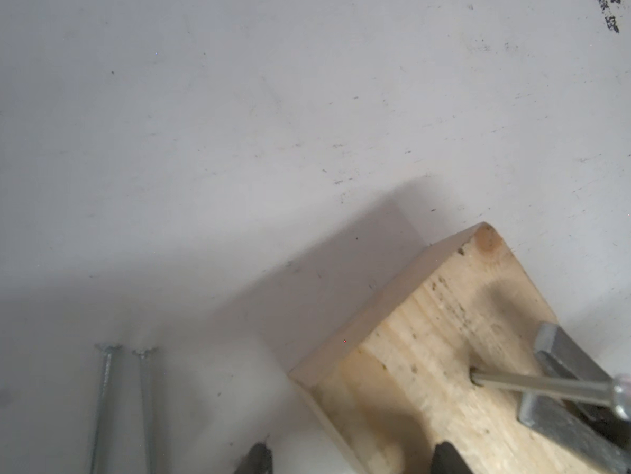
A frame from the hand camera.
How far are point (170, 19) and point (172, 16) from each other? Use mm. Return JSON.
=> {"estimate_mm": 2}
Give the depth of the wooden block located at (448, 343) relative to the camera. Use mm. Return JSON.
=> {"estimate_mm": 101}
